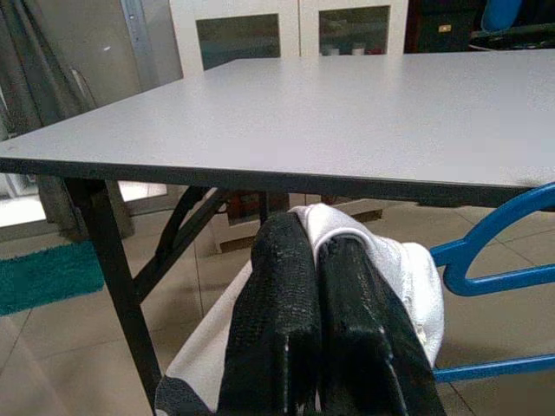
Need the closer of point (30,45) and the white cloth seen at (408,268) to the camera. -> white cloth seen at (408,268)
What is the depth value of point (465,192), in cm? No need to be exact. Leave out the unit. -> 23
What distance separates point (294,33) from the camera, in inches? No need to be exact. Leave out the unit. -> 41
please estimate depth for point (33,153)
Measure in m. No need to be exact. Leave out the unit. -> 0.34
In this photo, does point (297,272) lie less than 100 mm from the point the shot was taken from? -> yes
